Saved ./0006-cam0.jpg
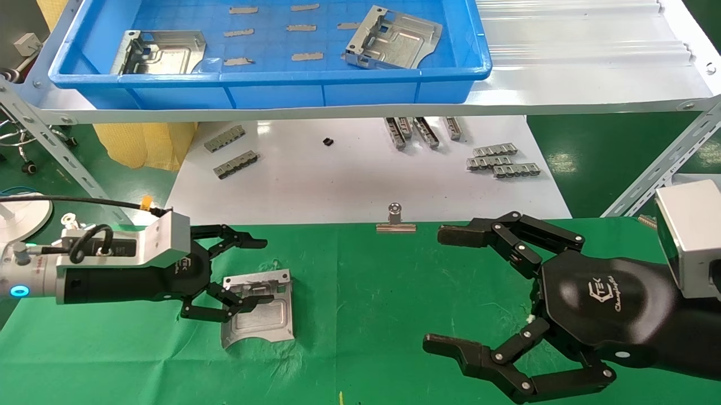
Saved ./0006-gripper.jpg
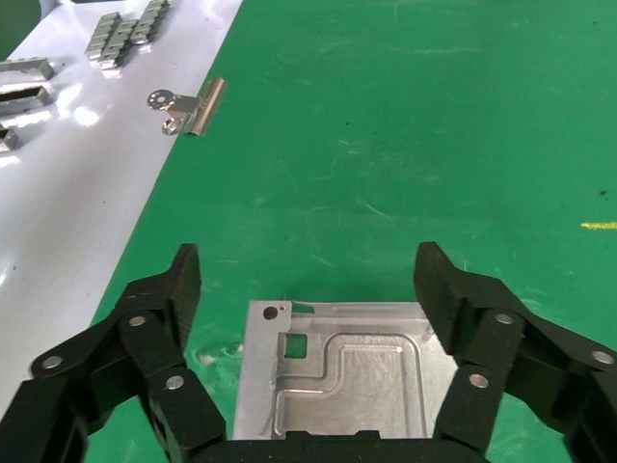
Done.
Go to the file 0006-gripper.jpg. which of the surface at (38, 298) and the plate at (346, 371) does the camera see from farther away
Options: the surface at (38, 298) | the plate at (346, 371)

the surface at (38, 298)

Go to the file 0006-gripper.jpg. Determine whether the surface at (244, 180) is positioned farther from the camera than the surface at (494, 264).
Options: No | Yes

Yes

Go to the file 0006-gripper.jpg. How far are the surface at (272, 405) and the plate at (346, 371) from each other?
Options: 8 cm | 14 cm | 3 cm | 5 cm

5 cm

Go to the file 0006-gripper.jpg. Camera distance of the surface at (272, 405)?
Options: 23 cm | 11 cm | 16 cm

23 cm

